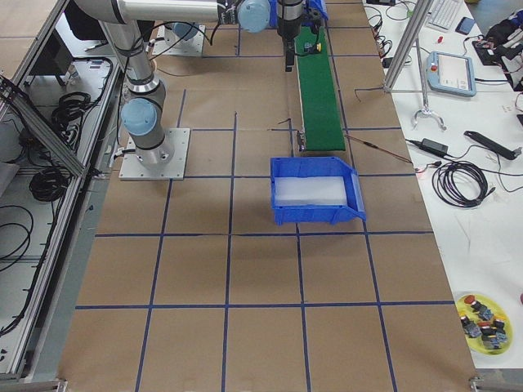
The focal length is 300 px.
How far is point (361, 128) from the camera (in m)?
1.297
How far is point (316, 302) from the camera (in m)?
0.950
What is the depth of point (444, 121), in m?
1.409
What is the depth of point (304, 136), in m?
1.179
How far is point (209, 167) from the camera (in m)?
1.208
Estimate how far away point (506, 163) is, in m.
1.291
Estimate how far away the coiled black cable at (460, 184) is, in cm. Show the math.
Edge pixels: (432, 184), (487, 184)
Real size ≈ 21.2 cm
Apparent size = 487 − 432 = 55 px
Distance from the camera = focal length × real size / apparent size = 300 × 21.2 / 55 = 115.6 cm
